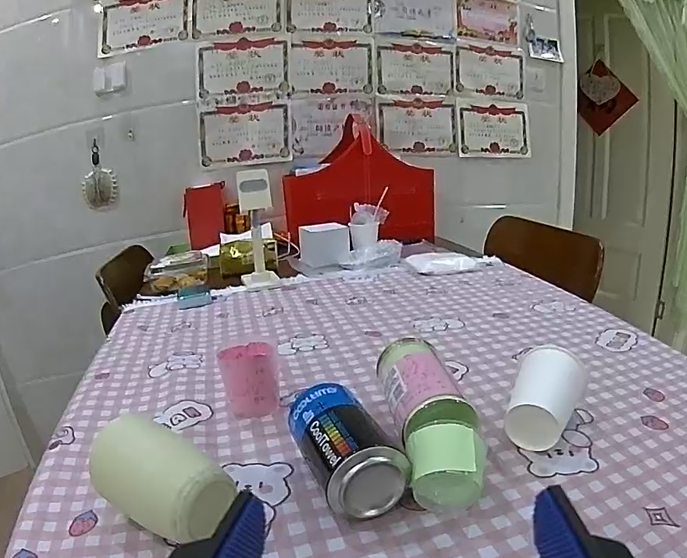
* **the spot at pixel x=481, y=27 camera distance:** 4.9 ft
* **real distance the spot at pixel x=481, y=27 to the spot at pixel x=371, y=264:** 3.4 ft
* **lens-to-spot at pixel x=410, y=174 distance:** 4.4 ft
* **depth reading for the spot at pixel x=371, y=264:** 3.5 ft
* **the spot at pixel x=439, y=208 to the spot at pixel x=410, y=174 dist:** 1.0 ft
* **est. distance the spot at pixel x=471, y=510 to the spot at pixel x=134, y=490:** 0.8 ft
